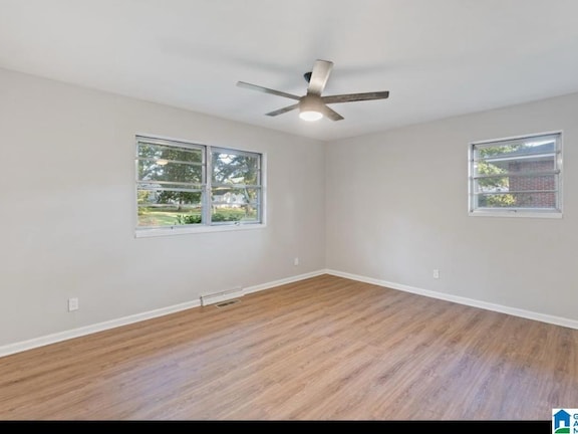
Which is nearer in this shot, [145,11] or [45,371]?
[145,11]

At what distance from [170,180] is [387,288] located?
11.4 feet

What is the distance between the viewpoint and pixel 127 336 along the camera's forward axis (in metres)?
3.14

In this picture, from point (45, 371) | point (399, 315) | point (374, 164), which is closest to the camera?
point (45, 371)

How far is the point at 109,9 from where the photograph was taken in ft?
6.46

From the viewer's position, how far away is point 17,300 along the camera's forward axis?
283cm

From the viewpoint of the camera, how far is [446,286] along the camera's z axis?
4185 mm

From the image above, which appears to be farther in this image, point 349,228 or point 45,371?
point 349,228

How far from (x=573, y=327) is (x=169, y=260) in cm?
453

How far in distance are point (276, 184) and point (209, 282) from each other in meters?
1.81

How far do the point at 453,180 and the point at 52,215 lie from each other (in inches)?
181

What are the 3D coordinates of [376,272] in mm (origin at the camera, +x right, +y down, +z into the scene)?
(1431, 906, 4990)

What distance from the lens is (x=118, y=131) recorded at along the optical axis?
3.37 meters

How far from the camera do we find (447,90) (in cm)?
315

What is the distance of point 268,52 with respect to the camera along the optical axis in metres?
2.43

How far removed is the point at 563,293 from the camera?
3.26m

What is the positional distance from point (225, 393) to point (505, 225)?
11.7ft

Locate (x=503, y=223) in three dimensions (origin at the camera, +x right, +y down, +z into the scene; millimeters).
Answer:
(2586, 79, 3662)

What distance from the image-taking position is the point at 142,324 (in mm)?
3421

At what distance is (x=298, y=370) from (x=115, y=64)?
297 cm

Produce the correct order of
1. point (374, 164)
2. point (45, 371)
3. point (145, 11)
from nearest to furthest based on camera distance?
point (145, 11) → point (45, 371) → point (374, 164)

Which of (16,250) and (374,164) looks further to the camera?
(374,164)

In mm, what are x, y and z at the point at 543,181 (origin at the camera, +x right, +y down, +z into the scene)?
(2922, -408, 3473)
